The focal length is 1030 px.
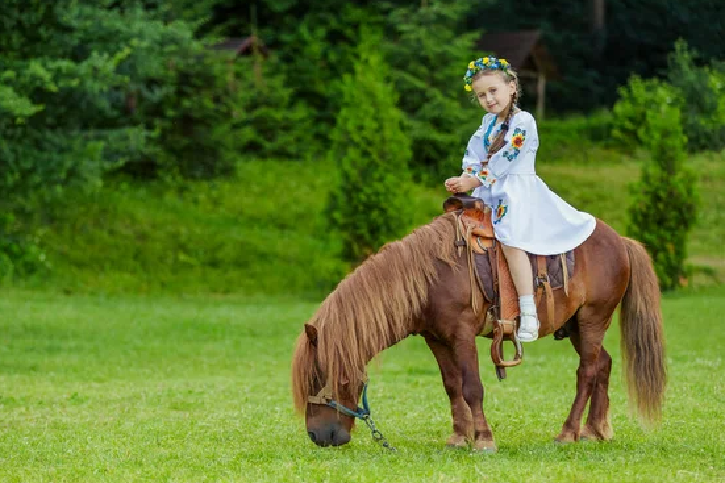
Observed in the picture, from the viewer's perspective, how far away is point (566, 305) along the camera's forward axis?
6378 mm

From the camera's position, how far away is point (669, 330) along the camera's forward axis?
15.4m

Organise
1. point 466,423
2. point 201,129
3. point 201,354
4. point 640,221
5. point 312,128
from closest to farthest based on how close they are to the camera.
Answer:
point 466,423
point 201,354
point 640,221
point 201,129
point 312,128

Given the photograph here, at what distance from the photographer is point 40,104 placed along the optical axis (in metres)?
19.7

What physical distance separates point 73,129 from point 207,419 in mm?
13626

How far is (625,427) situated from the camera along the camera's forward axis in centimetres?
722

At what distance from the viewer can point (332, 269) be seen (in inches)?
791

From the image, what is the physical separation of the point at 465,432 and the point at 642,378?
1.24 m

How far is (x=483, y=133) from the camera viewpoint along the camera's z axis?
6.25 meters

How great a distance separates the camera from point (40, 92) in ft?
65.4

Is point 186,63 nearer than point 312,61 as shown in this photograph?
Yes

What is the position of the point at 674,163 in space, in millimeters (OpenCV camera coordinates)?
(6023, -1500, 19884)

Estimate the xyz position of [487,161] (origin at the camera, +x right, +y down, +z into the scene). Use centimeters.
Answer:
(76, -49, 623)

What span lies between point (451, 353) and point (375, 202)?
13.6 metres

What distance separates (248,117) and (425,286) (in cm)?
2281

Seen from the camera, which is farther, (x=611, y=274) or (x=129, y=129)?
(x=129, y=129)

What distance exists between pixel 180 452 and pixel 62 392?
15.6 feet

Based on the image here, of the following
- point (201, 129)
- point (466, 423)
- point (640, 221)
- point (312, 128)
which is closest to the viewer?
point (466, 423)

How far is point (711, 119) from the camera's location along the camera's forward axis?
27.7 m

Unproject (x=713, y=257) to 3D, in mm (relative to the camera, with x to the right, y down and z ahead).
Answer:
(7832, 352, 22970)

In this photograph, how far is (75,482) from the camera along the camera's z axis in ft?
17.1

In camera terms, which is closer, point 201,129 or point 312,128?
point 201,129

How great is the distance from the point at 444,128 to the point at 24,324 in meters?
15.9
